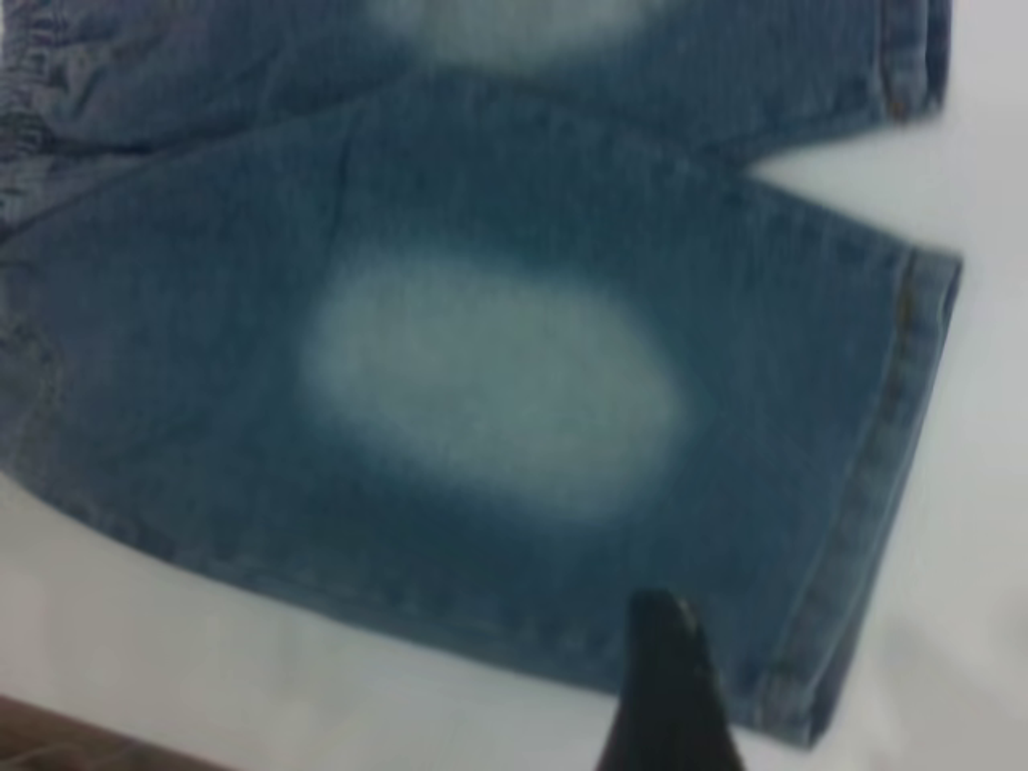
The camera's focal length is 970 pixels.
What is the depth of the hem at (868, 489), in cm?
33.6
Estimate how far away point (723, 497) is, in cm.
35.6
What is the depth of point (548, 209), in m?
0.40
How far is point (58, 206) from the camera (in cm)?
50.2
